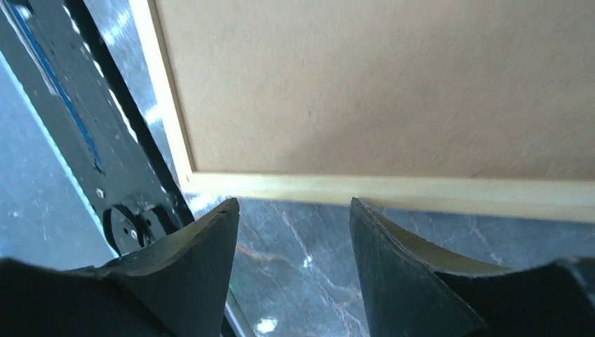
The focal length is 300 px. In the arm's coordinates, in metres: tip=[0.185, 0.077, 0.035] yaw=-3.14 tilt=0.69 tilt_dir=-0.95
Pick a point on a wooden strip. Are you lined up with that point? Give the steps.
Wooden strip: pixel (536, 199)
Where the gripper would land if lowered vertically: (317, 183)
Gap right in the picture ≈ 0.101 m
Gap up in the picture ≈ 0.011 m (measured in the arm's xy plane; from this camera angle, the point appears below the landing spot)
Picture right, in the arm's axes = (cos(yaw), sin(yaw)) = (cos(-3.14), sin(-3.14)) = (-1.000, -0.002)
Picture up, in the arm's axes = (-sin(yaw), cos(yaw)) = (0.002, -1.000)
Move = gap right * picture right + gap up * picture up = 0.101 * (-1.000, -0.002) + 0.011 * (0.002, -1.000) = (-0.101, -0.011) m
Target = tip + move = (0.185, 0.077) + (-0.101, -0.011) = (0.084, 0.066) m
Distance to move = sqrt((-0.101)^2 + (-0.011)^2) = 0.102 m
Lined up (within 0.02 m)? 0.102 >= 0.02, so no
